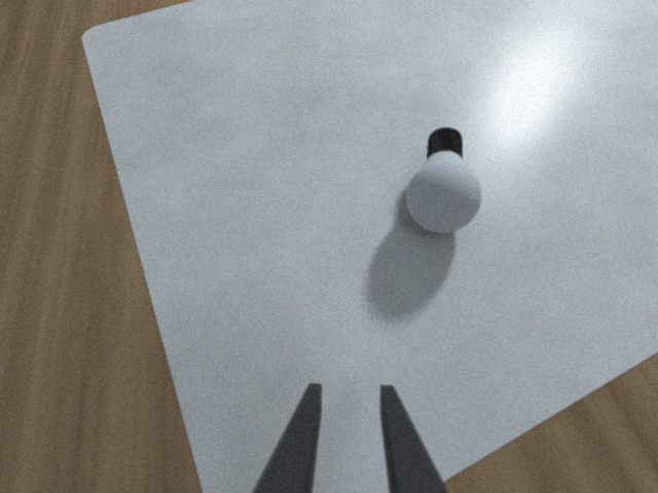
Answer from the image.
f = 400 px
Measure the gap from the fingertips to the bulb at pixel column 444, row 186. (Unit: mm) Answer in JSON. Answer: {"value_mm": 75}
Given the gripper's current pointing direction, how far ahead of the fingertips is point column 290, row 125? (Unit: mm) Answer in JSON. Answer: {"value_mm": 98}
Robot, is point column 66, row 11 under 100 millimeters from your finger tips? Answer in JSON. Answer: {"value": false}
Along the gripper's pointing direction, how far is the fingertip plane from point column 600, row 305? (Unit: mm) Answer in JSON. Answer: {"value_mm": 42}
